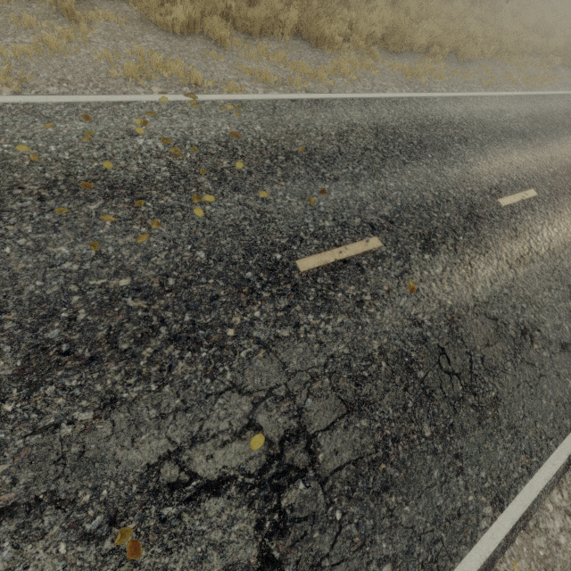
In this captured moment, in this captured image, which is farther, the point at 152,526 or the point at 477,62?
the point at 477,62

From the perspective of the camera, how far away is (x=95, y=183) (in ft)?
11.6

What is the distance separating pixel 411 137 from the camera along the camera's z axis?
243 inches

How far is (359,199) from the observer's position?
4.74m

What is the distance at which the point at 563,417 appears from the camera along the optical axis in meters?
4.04

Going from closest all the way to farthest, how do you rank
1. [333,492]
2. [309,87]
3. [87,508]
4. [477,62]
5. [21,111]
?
[87,508], [333,492], [21,111], [309,87], [477,62]

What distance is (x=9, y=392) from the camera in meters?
2.40

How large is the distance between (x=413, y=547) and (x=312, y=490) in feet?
3.84

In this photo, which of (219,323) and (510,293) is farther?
(510,293)

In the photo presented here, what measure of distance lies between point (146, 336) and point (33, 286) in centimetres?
119

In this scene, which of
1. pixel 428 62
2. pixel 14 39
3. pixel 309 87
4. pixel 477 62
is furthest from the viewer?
pixel 477 62

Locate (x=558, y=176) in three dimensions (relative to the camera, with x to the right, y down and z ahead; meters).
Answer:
(6.96, -2.78, 7.27)

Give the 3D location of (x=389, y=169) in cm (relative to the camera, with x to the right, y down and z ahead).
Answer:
(196, -219, 537)

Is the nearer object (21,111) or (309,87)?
(21,111)

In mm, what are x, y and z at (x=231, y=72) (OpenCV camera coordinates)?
(-1097, -4326, 5805)

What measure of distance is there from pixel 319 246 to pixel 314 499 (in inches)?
114

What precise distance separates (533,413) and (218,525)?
424 centimetres

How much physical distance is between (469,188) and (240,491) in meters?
6.53

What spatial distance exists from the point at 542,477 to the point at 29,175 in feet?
23.7

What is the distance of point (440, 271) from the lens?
451 cm

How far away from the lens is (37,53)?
454 centimetres

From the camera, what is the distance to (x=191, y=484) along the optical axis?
248 cm

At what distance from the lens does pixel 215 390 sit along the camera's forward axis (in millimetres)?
2852
